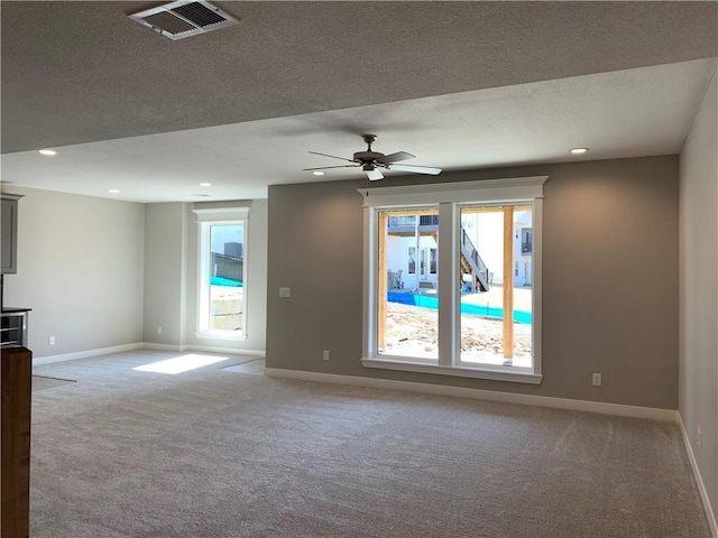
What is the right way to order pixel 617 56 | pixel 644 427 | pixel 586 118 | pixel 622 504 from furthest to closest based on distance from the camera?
pixel 644 427
pixel 586 118
pixel 622 504
pixel 617 56

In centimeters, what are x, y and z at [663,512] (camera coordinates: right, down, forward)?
(175, 140, 295)

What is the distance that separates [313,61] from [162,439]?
3.27 metres

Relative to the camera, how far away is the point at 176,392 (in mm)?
5645

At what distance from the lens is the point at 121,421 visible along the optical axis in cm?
456

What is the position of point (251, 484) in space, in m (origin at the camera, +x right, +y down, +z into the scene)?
(-0.69, 1.38, 3.29)

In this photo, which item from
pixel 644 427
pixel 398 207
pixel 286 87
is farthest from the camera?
pixel 398 207

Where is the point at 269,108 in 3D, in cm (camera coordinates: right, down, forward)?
(-50, -90, 286)

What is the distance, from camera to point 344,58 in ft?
7.09

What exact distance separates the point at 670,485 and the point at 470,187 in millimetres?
3337

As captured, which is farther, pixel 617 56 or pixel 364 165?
pixel 364 165

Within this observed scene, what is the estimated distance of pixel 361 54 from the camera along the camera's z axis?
2.11 metres

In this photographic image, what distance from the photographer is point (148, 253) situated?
8.84m

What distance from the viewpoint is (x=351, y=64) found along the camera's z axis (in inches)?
87.4

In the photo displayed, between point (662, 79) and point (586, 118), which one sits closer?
point (662, 79)

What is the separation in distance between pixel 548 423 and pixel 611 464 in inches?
38.9

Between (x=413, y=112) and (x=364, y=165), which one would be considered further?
(x=364, y=165)

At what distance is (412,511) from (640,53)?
8.39ft

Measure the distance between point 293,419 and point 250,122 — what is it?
103 inches

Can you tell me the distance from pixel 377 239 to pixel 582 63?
4.19 meters

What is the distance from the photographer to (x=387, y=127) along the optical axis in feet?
13.0

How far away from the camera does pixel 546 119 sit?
3.67 meters

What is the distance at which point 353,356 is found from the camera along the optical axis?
619 centimetres
